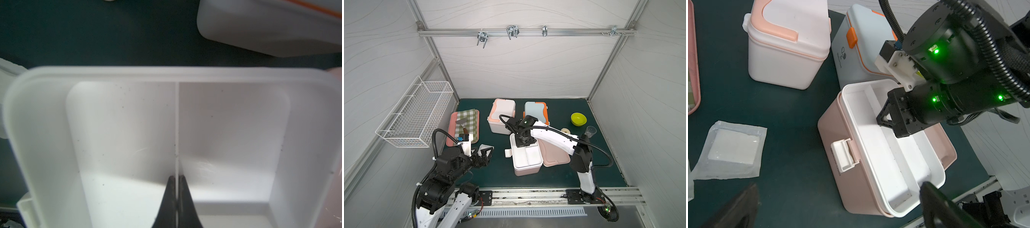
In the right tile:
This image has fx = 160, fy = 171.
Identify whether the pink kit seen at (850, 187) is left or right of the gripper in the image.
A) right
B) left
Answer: A
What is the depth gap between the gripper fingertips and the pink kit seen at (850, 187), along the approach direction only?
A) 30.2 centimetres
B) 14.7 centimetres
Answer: B
